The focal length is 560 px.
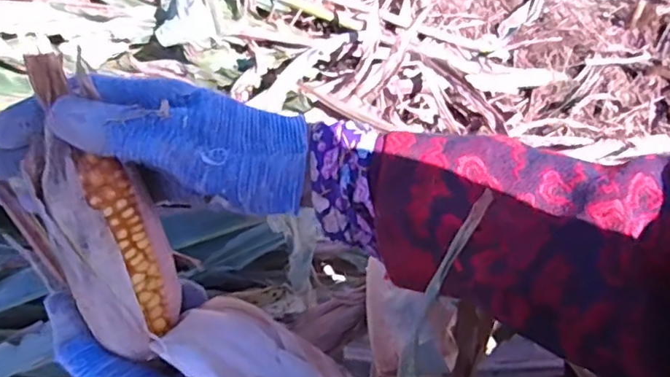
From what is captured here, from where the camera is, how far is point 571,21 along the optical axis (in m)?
1.135

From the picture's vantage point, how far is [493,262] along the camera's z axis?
0.281 m

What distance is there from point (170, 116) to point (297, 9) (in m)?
0.856

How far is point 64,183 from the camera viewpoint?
0.938ft

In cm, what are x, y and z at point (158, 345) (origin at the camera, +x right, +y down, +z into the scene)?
(-9.3, 8.2, 31.7)

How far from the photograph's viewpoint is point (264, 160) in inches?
11.27

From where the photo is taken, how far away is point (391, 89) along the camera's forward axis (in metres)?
0.964

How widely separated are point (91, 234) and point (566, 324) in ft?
0.789

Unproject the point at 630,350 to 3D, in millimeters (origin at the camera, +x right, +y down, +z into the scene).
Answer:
(145, 77, 274)

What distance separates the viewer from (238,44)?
1.031 m

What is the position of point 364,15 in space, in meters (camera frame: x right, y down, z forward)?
(0.060, -0.348, 1.087)

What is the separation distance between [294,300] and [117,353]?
0.326ft

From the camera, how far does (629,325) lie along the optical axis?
0.869 ft

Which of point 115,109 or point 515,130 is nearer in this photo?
point 115,109

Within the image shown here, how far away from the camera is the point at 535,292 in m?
0.277

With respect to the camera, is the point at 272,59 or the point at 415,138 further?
the point at 272,59

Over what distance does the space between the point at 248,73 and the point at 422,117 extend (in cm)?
29.9

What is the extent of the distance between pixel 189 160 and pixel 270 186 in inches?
1.71

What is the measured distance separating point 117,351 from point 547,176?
24.7 centimetres

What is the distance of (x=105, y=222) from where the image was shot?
294 mm
